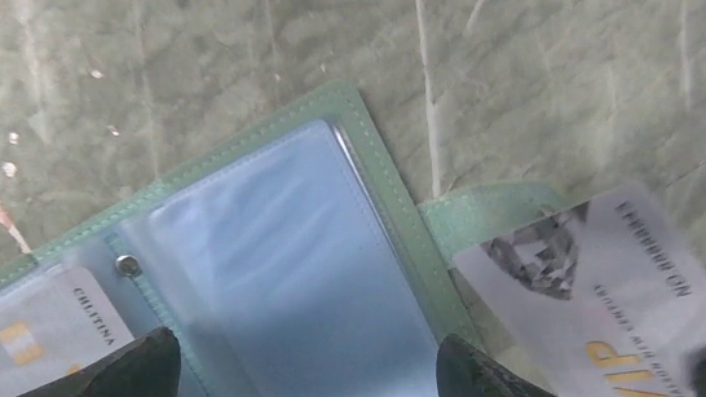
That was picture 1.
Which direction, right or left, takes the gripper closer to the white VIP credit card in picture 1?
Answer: left
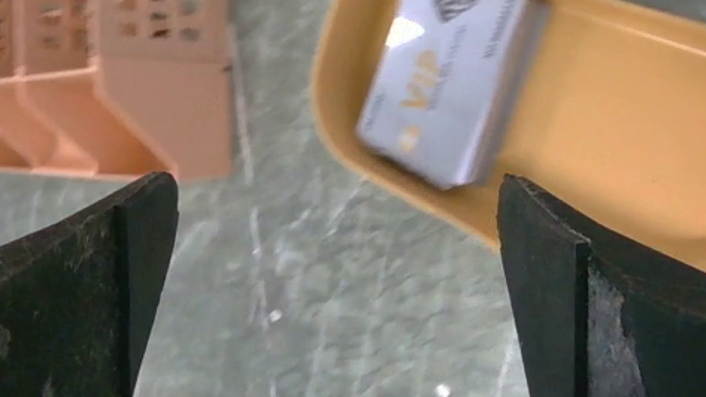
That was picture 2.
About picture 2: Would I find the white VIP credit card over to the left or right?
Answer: right
